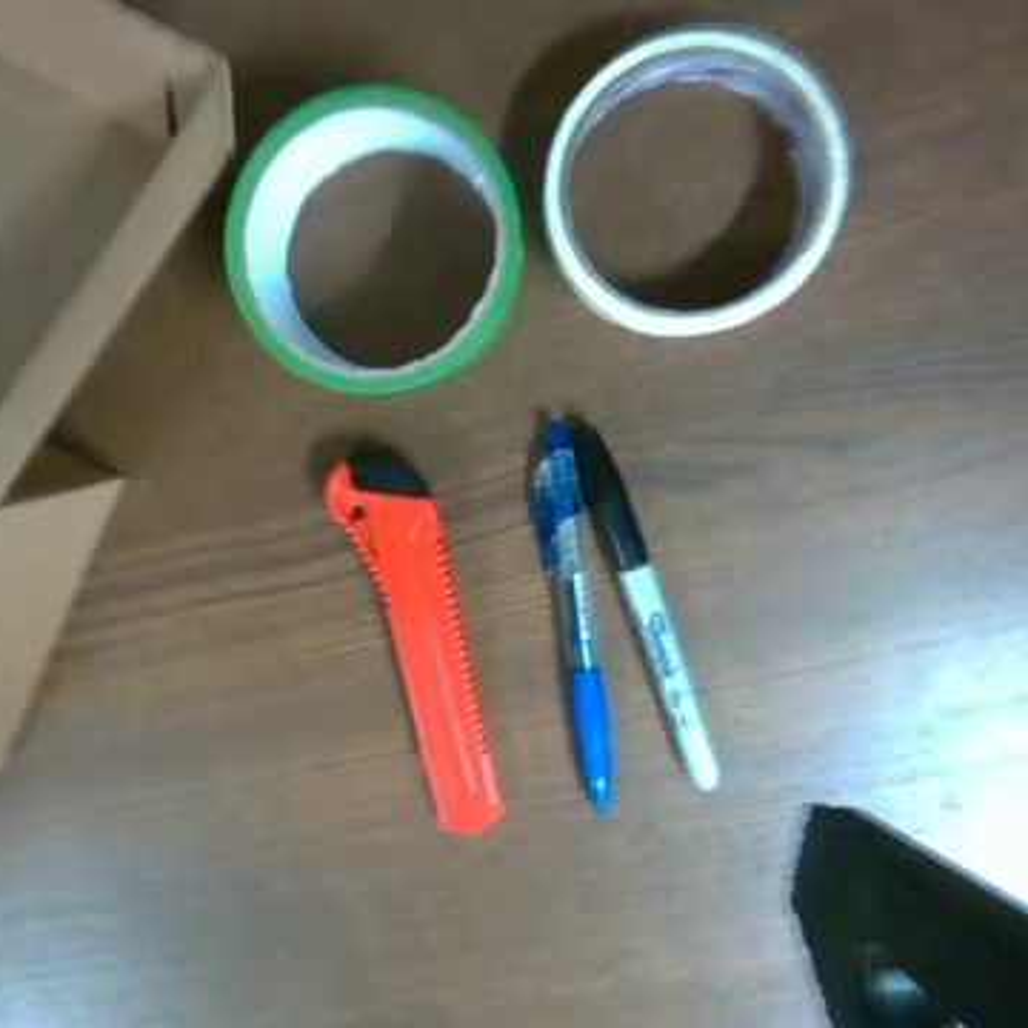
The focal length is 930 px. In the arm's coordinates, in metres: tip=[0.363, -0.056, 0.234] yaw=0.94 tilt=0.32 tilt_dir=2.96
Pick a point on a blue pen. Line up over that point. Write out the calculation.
Blue pen: pixel (558, 484)
Where the gripper would land: (482, 510)
Error right in the picture ≈ 0.026 m
Error up in the picture ≈ 0.012 m
Picture right, in the arm's axes = (cos(yaw), sin(yaw)) = (cos(0.94), sin(0.94)) = (0.590, 0.808)
Picture up, in the arm's axes = (-sin(yaw), cos(yaw)) = (-0.808, 0.590)
Move = error right * picture right + error up * picture up = 0.026 * (0.590, 0.808) + 0.012 * (-0.808, 0.590) = (0.006, 0.028) m
Goal = tip + move = (0.363, -0.056) + (0.006, 0.028) = (0.369, -0.028) m
Distance to move = sqrt(0.006^2 + 0.028^2) = 0.029 m
Lined up already (within 0.02 m)? 0.029 >= 0.02, so no
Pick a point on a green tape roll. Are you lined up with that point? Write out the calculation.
Green tape roll: pixel (364, 124)
Where the gripper would land: (482, 510)
Error right in the picture ≈ -0.038 m
Error up in the picture ≈ 0.126 m
Picture right, in the arm's axes = (cos(yaw), sin(yaw)) = (cos(0.94), sin(0.94)) = (0.590, 0.808)
Picture up, in the arm's axes = (-sin(yaw), cos(yaw)) = (-0.808, 0.590)
Move = error right * picture right + error up * picture up = -0.038 * (0.590, 0.808) + 0.126 * (-0.808, 0.590) = (-0.124, 0.044) m
Goal = tip + move = (0.363, -0.056) + (-0.124, 0.044) = (0.239, -0.012) m
Distance to move = sqrt((-0.124)^2 + 0.044^2) = 0.132 m
Lined up (within 0.02 m)? 0.132 >= 0.02, so no
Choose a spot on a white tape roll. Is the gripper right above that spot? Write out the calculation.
White tape roll: pixel (718, 55)
Where the gripper would land: (482, 510)
Error right in the picture ≈ 0.070 m
Error up in the picture ≈ 0.147 m
Picture right, in the arm's axes = (cos(yaw), sin(yaw)) = (cos(0.94), sin(0.94)) = (0.590, 0.808)
Picture up, in the arm's axes = (-sin(yaw), cos(yaw)) = (-0.808, 0.590)
Move = error right * picture right + error up * picture up = 0.070 * (0.590, 0.808) + 0.147 * (-0.808, 0.590) = (-0.077, 0.143) m
Goal = tip + move = (0.363, -0.056) + (-0.077, 0.143) = (0.286, 0.087) m
Distance to move = sqrt((-0.077)^2 + 0.143^2) = 0.162 m
Lined up (within 0.02 m)? 0.162 >= 0.02, so no
